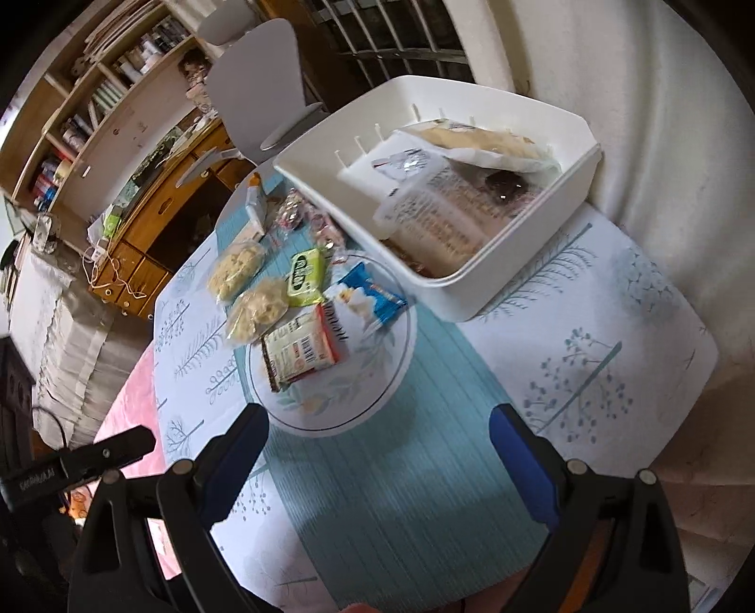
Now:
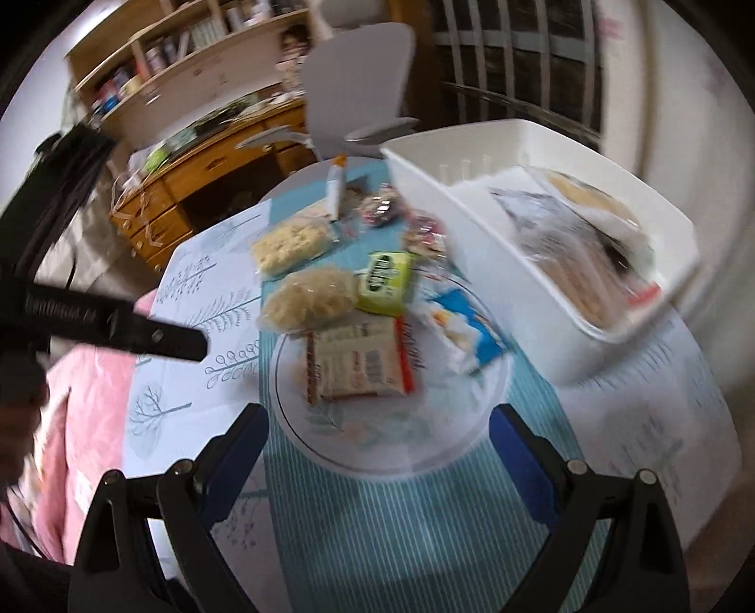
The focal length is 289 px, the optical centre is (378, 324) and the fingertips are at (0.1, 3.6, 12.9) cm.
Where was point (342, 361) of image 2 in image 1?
[287, 353]
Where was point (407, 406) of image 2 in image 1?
[340, 371]
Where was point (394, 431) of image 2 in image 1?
[336, 393]
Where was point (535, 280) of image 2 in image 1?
[379, 253]
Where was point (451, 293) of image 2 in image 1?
[355, 270]
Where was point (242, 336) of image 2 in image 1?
[222, 356]
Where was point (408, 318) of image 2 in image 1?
[327, 302]
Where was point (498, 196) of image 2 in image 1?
[380, 167]
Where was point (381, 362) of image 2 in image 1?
[312, 344]
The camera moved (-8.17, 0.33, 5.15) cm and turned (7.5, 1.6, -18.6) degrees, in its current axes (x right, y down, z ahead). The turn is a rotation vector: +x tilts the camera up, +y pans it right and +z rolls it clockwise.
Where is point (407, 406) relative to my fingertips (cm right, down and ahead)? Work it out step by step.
Same point in image 1: (340, 371)
Lens distortion: small
Without the rotation = (340, 371) rotated by (-7.5, -1.6, 18.6) degrees = (311, 394)
Shift in x = 311 - 407 = -96 px
Pixels from centre = 311 - 378 = -67 px
Depth = (focal length · move right - pixels from centre · move ahead) / shift = (289 · (-8.17) - (-67) · 5.15) / (-96) = (-2361.13 - (-345.05)) / (-96) = -2016.08 / (-96) = 21.0 cm
Right of the camera ≈ 2.2 cm
Down from the camera ≈ 6.1 cm
From the fingertips = (right, down, depth) - fingertips = (2.2, 6.1, 21.0) - (0.1, 3.6, 12.9) = (2.1, 2.5, 8.1) cm
Would the fingertips close on that exact spot? no
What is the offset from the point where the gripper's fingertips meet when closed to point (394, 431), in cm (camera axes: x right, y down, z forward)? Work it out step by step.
Same point in image 1: (336, 393)
Lens distortion: small
Without the rotation = (336, 393) rotated by (-7.5, -1.6, 18.6) degrees = (299, 415)
Shift in x = 299 - 394 = -95 px
Pixels from centre = 299 - 378 = -79 px
Depth = (focal length · move right - pixels from centre · move ahead) / shift = (289 · (-8.17) - (-79) · 5.15) / (-95) = (-2361.13 - (-406.85)) / (-95) = -1954.28 / (-95) = 20.6 cm
Right of the camera ≈ 1.2 cm
Down from the camera ≈ 8.0 cm
From the fingertips = (right, down, depth) - fingertips = (1.2, 8.0, 20.6) - (0.1, 3.6, 12.9) = (1.1, 4.4, 7.7) cm
Would the fingertips close on that exact spot? no
